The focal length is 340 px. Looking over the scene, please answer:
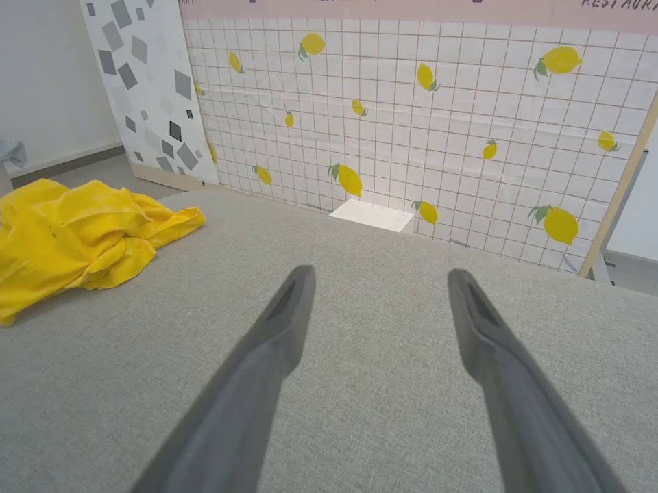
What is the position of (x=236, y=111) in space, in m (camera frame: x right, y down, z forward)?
(-0.295, -0.441, 1.139)

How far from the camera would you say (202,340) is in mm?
306

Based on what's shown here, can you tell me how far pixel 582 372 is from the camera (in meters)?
0.250

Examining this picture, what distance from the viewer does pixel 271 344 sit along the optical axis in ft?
0.289

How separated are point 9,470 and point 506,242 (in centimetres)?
95.3

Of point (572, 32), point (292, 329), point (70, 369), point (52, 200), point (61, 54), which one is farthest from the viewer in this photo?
point (61, 54)

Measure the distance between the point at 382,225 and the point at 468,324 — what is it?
85.4cm

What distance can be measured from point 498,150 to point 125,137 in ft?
4.894

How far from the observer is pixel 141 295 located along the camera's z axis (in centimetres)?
36.6

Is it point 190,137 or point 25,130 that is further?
point 25,130

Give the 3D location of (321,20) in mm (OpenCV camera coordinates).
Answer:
(-17, -572, 853)

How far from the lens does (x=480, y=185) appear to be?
83.3 cm

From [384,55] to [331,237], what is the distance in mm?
597

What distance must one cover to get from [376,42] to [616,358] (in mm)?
818

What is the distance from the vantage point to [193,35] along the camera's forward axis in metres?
1.081

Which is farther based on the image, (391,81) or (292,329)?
(391,81)

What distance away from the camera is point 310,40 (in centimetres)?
89.3

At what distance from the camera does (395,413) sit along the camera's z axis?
0.774ft

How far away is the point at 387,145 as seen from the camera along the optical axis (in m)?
0.921

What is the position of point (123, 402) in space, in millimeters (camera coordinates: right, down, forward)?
(-151, 116, 265)

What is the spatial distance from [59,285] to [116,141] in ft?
6.197

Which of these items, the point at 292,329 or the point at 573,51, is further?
the point at 573,51

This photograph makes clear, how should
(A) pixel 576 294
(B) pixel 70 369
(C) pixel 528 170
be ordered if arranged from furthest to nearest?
(C) pixel 528 170, (A) pixel 576 294, (B) pixel 70 369
